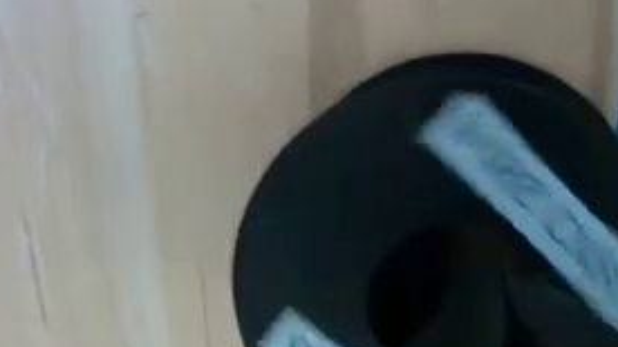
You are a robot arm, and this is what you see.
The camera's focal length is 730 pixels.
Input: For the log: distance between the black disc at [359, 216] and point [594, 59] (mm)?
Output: about 51 mm
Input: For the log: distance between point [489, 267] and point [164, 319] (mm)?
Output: about 82 mm
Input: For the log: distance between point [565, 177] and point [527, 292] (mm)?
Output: about 36 mm
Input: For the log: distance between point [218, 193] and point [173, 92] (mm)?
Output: about 21 mm
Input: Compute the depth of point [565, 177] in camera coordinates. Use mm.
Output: about 117 mm
